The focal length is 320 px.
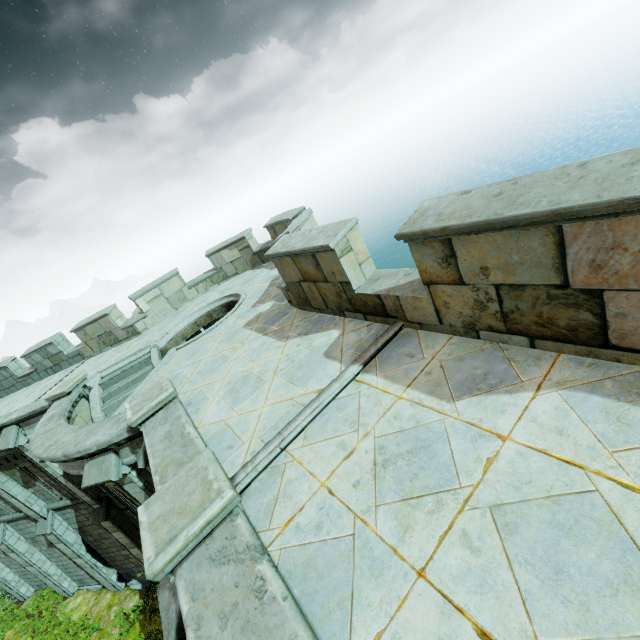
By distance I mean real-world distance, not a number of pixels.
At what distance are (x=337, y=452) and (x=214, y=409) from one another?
9.00 ft

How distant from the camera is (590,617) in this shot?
5.41ft

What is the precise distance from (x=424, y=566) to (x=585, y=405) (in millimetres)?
1762

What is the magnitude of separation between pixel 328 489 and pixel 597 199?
122 inches

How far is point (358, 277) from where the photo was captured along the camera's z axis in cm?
509

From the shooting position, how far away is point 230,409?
5.04 m

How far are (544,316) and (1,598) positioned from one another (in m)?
31.6

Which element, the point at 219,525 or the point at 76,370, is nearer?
the point at 219,525

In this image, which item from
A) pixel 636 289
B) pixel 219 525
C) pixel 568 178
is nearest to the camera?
pixel 636 289

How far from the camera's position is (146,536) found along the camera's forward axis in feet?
9.94

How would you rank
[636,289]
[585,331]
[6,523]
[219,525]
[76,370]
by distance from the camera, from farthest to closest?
[6,523]
[76,370]
[219,525]
[585,331]
[636,289]

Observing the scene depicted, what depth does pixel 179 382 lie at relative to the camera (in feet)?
23.0

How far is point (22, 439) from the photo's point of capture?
37.3ft

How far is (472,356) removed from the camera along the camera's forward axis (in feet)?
11.7

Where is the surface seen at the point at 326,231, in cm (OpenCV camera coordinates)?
(11, -144, 522)

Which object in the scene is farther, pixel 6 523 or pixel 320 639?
pixel 6 523

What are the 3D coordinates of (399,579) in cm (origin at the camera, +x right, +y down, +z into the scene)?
(54, 175, 216)

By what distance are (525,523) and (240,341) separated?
6.20m

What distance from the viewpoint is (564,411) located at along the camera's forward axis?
2.59 meters

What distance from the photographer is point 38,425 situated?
883cm

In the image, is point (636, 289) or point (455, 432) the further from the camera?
point (455, 432)

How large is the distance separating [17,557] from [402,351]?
22.6 meters

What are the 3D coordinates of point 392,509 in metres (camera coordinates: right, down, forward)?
(0.58, 1.52, 2.57)
